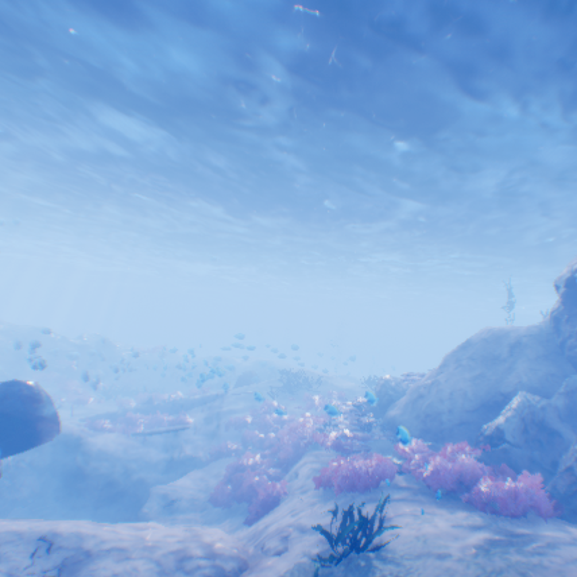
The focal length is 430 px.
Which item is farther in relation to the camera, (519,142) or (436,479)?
(519,142)

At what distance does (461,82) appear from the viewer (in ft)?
40.3

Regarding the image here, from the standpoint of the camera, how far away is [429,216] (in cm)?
2419

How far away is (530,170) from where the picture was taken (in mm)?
16870

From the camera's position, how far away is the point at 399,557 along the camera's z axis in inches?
255

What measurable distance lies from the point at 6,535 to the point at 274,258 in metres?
35.4

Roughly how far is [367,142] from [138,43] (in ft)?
26.0

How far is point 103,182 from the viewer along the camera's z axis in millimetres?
25751

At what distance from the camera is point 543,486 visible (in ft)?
29.9

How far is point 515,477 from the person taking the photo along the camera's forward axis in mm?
8570

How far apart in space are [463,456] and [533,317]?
74273mm

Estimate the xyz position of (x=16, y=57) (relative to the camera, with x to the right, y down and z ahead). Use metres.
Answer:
(-7.87, -6.66, 14.56)

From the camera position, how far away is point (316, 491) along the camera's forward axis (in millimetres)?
11455

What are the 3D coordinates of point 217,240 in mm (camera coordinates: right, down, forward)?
(-5681, -3738, 37745)

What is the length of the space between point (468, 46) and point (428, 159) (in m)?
6.51

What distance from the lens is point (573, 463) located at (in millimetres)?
8849

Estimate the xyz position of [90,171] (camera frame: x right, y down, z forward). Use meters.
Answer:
(-9.91, -5.74, 24.17)

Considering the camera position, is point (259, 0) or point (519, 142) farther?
point (519, 142)

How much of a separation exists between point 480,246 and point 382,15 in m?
22.0

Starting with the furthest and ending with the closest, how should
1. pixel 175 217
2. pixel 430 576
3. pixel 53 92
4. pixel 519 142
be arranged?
1. pixel 175 217
2. pixel 53 92
3. pixel 519 142
4. pixel 430 576

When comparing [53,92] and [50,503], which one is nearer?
[53,92]

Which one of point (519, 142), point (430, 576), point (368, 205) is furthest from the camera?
point (368, 205)

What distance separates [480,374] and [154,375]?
28.6 metres
